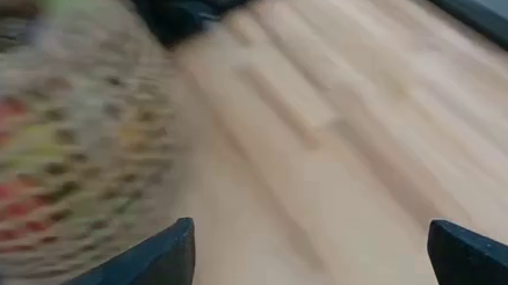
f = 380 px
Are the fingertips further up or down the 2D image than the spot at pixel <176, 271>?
Up.
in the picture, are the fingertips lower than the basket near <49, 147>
Yes.
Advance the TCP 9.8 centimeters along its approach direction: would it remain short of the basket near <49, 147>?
Yes.
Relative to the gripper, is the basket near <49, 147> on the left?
Yes.
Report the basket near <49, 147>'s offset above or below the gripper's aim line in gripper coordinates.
4.1 centimeters down.
